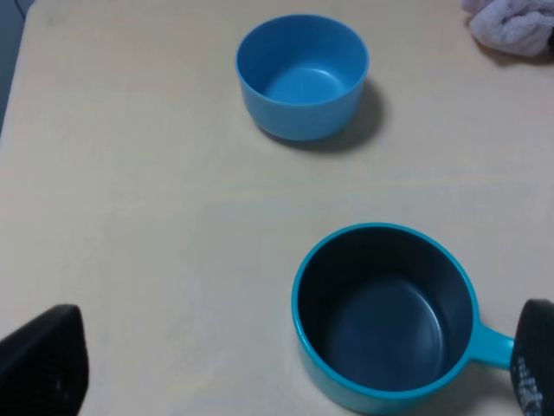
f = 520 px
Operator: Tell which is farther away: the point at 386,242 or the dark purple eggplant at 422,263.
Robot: This image doesn't seem to have a dark purple eggplant in it.
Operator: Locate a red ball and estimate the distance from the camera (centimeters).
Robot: I can't find the red ball in this picture.
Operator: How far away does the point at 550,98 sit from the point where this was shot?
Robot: It's roughly 49.8 cm from the lens.
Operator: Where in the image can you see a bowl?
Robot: 302,73
